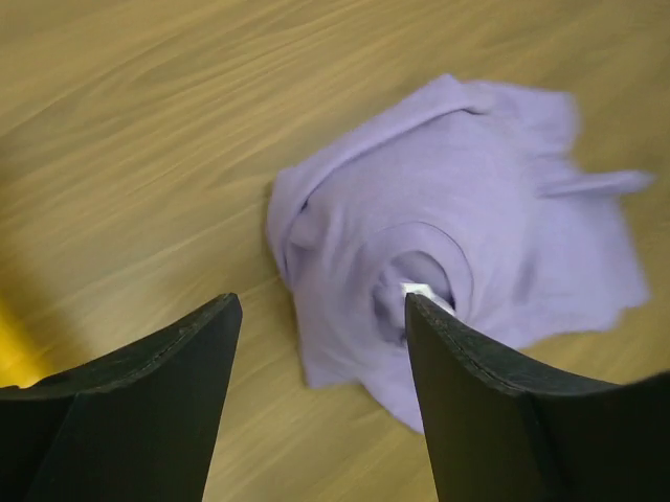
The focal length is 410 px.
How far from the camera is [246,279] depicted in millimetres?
322

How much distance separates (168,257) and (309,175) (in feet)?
0.401

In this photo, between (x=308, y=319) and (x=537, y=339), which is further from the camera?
(x=537, y=339)

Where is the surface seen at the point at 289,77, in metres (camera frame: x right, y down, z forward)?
(-0.041, -0.152, 0.345)

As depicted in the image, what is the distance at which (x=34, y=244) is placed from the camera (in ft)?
0.913

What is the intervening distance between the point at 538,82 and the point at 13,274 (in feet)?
1.646

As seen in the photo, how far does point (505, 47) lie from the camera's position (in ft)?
1.383

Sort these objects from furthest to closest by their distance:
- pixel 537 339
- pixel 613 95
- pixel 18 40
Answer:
pixel 613 95, pixel 537 339, pixel 18 40

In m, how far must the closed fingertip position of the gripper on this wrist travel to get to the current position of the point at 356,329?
0.150

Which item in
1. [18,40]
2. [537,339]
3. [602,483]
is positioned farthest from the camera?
[537,339]

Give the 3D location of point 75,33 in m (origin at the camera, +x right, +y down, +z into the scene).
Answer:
(-0.192, -0.163, 0.296)

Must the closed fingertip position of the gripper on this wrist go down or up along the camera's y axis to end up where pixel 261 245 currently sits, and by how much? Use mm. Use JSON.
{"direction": "up", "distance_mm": 25}

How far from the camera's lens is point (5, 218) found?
274 mm

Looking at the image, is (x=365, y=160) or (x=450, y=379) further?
(x=365, y=160)

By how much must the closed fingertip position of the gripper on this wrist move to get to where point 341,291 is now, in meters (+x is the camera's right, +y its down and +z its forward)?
(0.008, 0.008, 0.136)

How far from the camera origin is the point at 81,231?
11.33 inches

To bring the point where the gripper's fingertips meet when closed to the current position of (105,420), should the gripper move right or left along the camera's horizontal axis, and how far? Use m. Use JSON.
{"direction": "left", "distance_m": 0.031}

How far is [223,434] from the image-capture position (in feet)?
1.009

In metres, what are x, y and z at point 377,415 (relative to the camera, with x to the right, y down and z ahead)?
(0.033, 0.135, 0.347)

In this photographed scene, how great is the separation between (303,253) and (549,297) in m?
0.246

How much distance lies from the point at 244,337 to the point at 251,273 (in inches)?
1.96

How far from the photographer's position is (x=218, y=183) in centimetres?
32.0

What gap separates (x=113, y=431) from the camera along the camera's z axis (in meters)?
0.067

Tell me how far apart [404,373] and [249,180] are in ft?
0.662

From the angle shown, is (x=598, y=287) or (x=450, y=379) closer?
(x=450, y=379)

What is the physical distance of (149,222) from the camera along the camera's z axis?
0.992ft

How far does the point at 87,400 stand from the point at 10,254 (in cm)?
28.2
